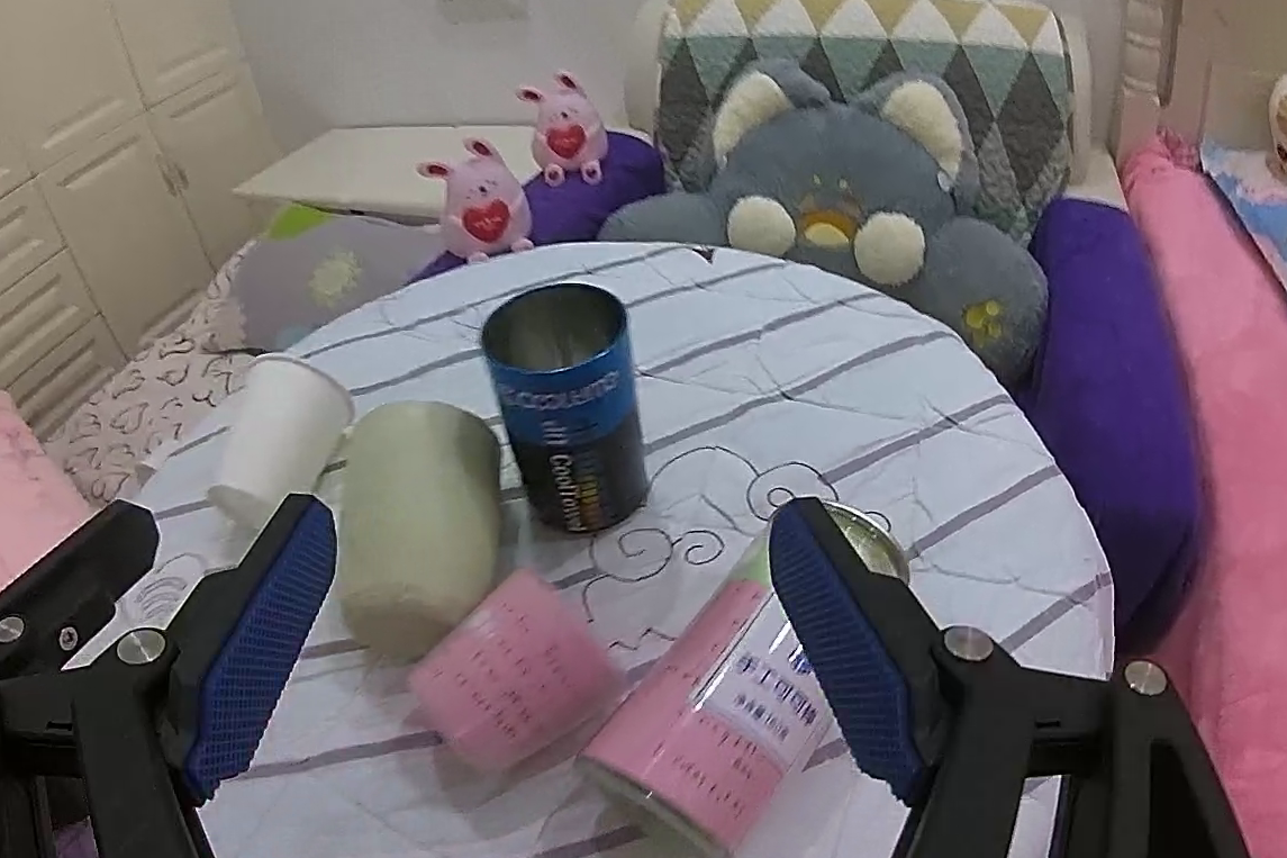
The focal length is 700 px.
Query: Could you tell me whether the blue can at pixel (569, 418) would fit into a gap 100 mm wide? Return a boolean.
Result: True
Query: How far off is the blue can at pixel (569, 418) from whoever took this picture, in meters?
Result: About 0.290 m.
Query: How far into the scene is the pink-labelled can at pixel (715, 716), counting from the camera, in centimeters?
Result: About 18.6 cm.
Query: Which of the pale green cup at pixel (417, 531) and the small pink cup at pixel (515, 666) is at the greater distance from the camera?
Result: The pale green cup.
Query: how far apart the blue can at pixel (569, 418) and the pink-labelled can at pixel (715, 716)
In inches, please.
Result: About 5.5 in.
